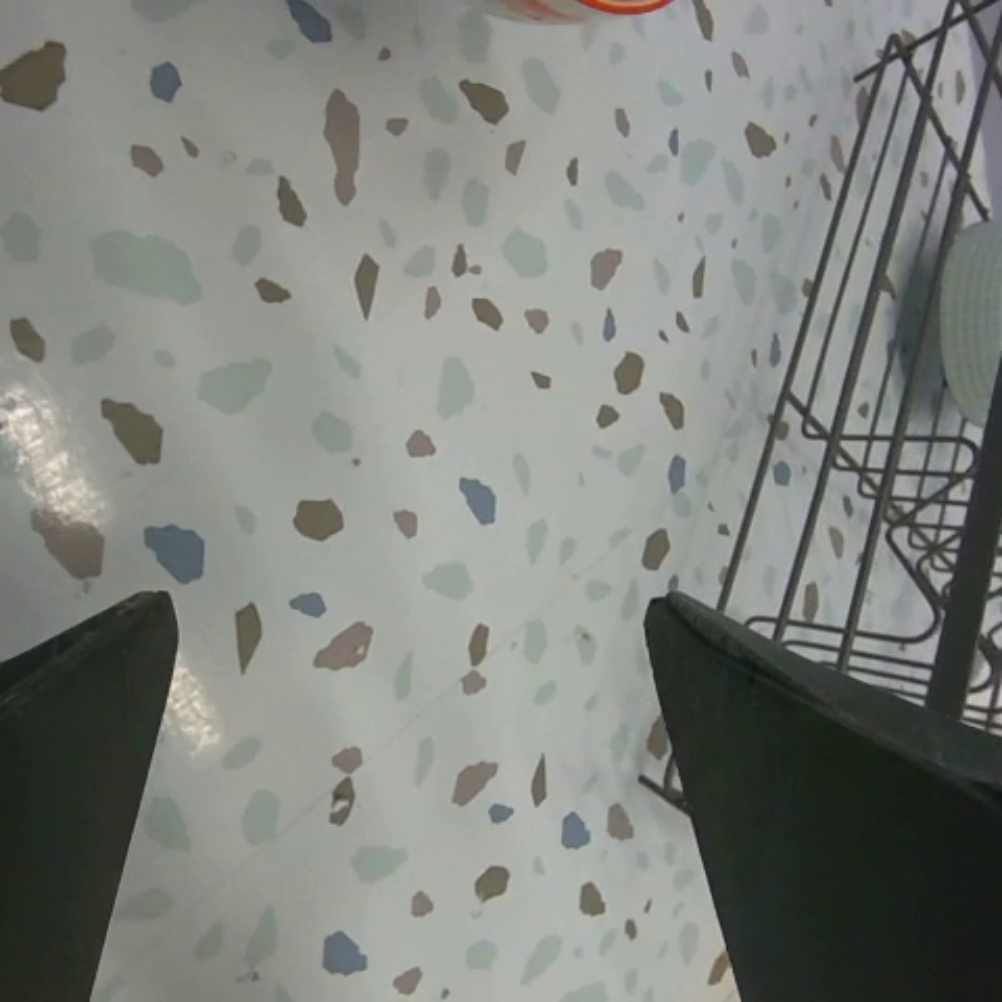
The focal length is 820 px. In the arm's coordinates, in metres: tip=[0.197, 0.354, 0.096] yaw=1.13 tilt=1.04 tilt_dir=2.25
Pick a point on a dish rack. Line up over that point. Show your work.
Dish rack: at (911, 510)
Where the gripper would land: (221, 585)
Gap right in the picture: about 0.394 m
Gap up in the picture: about 0.023 m
Picture right, in the arm's axes = (cos(yaw), sin(yaw)) = (cos(1.13), sin(1.13)) = (0.427, 0.904)
Picture up, in the arm's axes = (-sin(yaw), cos(yaw)) = (-0.904, 0.427)
Move = gap right * picture right + gap up * picture up = 0.394 * (0.427, 0.904) + 0.023 * (-0.904, 0.427) = (0.147, 0.366) m
New position = tip + move = (0.197, 0.354) + (0.147, 0.366) = (0.344, 0.720) m
Length of the move = sqrt(0.147^2 + 0.366^2) = 0.394 m
Lined up already (within 0.02 m)? 0.394 >= 0.02, so no
